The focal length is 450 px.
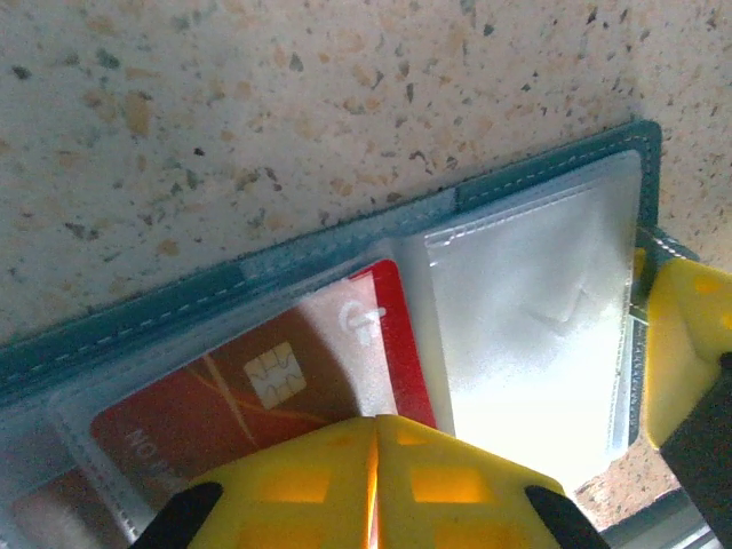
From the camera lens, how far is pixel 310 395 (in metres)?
0.083

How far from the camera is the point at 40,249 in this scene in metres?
0.063

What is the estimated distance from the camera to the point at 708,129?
4.61 inches

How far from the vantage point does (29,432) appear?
0.065 meters

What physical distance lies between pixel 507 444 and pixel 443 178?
0.247 feet

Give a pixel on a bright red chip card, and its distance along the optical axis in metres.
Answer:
(240, 395), 0.077 metres

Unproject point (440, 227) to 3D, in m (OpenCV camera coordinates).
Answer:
(0.015, -0.009, 0.087)

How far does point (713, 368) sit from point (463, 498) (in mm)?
51

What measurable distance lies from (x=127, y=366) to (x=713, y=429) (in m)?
0.104

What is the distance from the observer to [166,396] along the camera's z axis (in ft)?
0.235

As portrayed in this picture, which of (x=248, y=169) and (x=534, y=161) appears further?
(x=534, y=161)

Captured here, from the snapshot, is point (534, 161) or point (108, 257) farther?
point (534, 161)

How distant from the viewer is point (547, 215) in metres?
0.097

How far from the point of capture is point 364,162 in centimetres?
7.9

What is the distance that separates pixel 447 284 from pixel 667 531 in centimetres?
21.7

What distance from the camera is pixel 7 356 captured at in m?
0.065

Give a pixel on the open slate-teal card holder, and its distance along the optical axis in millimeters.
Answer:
(343, 246), 82 millimeters

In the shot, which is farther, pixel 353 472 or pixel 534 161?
pixel 534 161

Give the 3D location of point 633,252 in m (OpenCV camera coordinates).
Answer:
(0.069, -0.006, 0.114)
